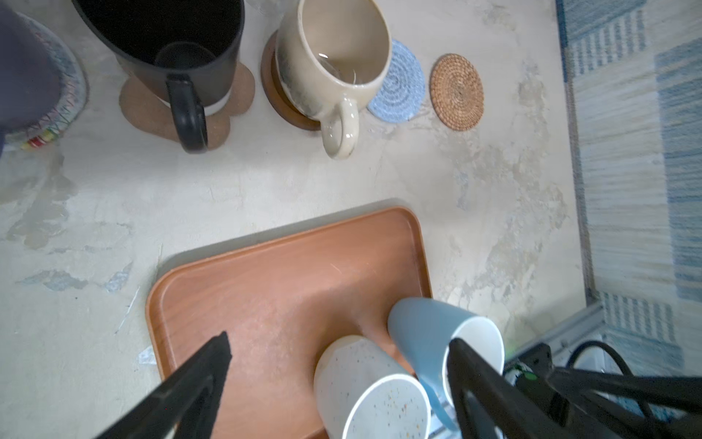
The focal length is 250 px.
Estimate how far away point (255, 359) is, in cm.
25.6
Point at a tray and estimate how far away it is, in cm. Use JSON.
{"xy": [296, 291], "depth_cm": 27.4}
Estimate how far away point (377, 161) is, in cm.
32.1
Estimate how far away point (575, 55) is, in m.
0.511
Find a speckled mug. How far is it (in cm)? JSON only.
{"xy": [359, 387], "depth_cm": 20.3}
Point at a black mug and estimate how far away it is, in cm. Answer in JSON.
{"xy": [176, 40], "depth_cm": 22.6}
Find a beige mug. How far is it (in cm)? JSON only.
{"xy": [315, 66], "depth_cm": 19.1}
